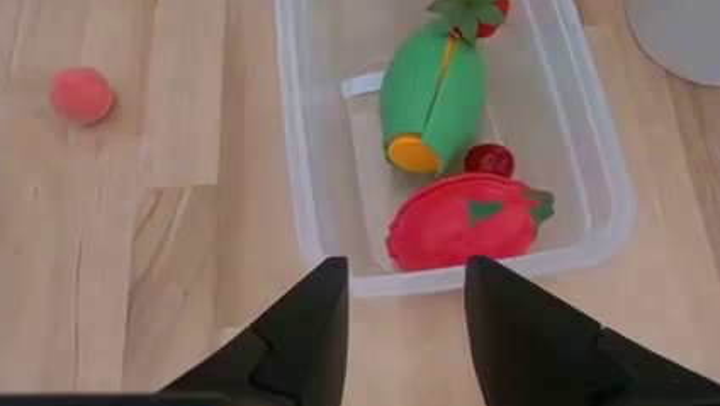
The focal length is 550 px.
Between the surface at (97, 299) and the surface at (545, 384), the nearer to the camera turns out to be the surface at (545, 384).
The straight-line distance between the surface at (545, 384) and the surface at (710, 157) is 27.1 cm.
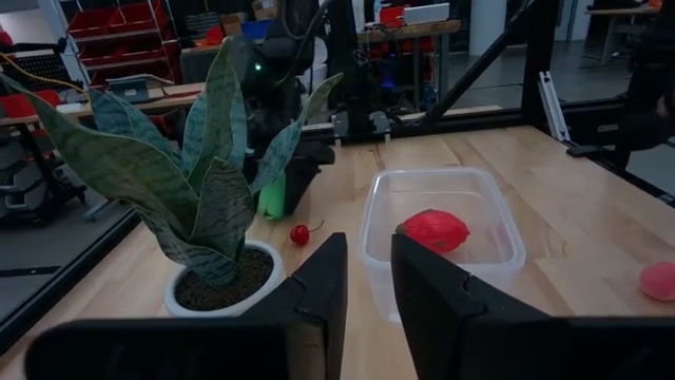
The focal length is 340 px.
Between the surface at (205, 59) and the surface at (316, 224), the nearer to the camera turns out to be the surface at (316, 224).
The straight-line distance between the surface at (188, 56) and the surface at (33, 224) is 162.2 cm.
